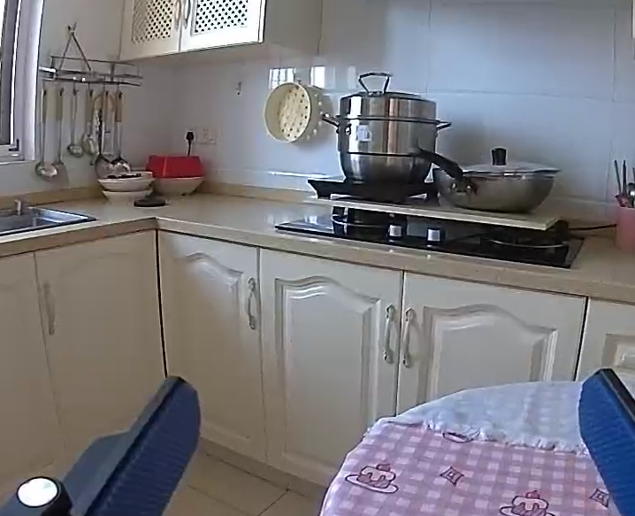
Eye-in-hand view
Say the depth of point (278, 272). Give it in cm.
140

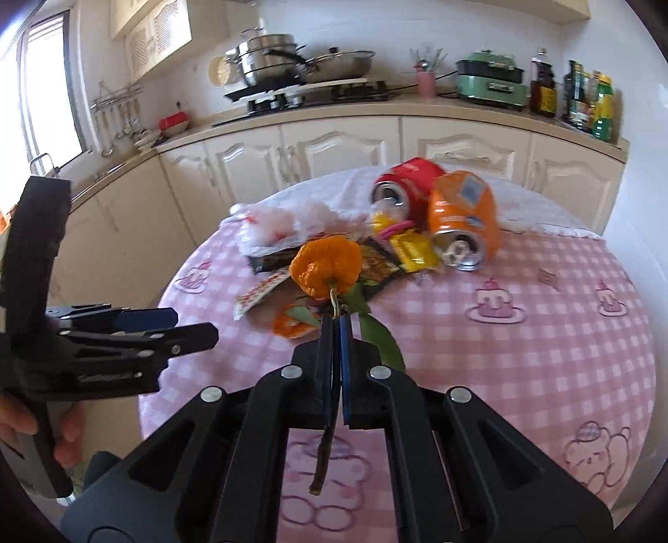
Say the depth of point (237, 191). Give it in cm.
106

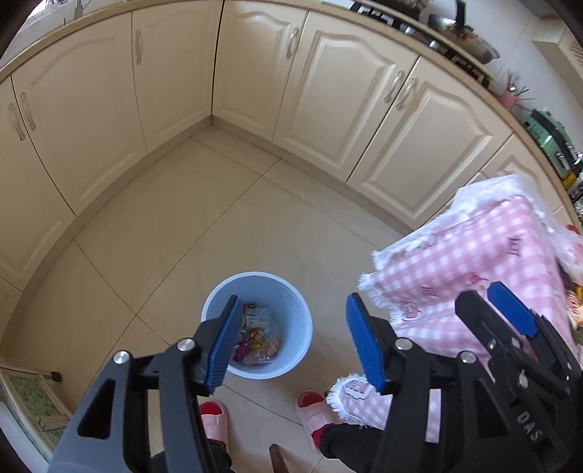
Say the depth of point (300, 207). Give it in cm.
101

